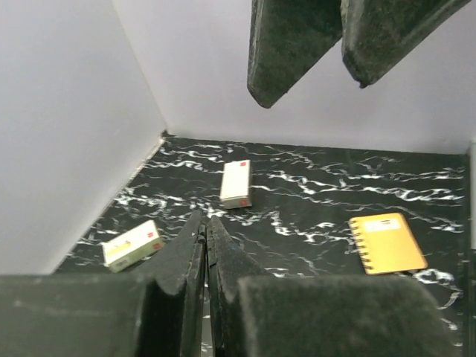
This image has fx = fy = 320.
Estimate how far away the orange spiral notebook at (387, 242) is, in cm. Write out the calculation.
True size ≈ 8.7 cm
Edge pixels: (356, 247), (415, 239)
Size in the image = √((415 - 356)² + (247 - 239)²) = 60 px
Distance = focal length · true size / size in the image = 320 · 8.7 / 60 = 46.4 cm
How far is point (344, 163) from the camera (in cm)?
66.3
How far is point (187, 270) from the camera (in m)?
0.083
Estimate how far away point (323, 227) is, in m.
0.565
